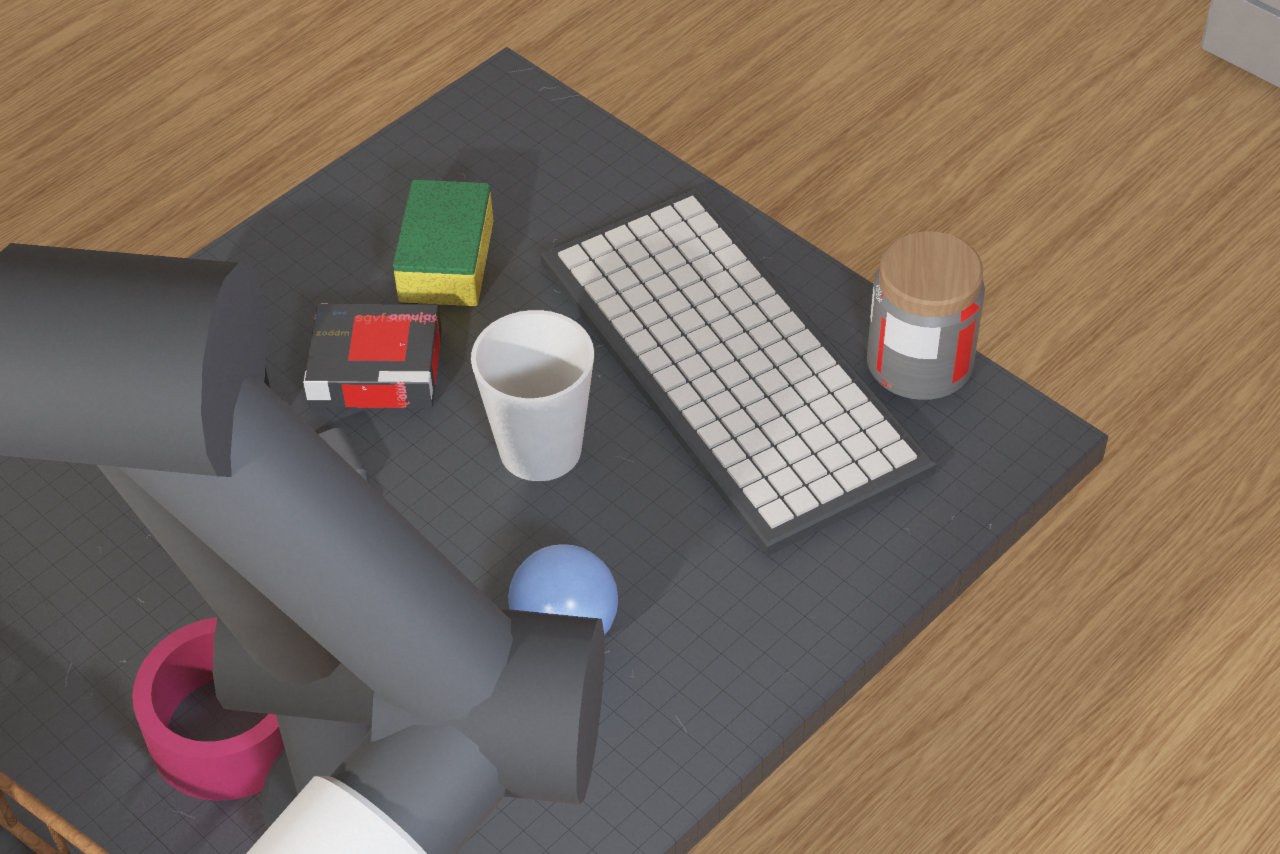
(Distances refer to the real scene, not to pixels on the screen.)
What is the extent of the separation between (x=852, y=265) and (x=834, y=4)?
467 mm

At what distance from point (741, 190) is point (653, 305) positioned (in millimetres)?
1086

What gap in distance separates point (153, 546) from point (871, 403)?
47.7 cm

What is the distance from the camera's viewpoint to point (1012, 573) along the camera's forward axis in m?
2.177

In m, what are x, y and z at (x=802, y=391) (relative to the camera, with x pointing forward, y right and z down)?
(1.427, 0.108, -0.024)

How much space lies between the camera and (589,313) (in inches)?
58.28

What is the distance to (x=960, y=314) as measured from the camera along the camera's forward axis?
138.2 centimetres

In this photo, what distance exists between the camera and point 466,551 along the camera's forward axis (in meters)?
1.368

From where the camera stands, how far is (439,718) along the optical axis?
2.841 ft

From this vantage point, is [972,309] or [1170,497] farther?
[1170,497]

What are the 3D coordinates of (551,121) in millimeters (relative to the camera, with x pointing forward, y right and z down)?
(1627, -67, -232)

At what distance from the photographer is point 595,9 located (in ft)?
9.054

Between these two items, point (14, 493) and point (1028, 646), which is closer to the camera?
point (14, 493)

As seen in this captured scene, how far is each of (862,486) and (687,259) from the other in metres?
0.232

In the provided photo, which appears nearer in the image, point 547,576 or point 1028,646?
point 547,576

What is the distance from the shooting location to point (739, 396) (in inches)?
56.09

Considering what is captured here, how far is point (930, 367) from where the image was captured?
1410 mm
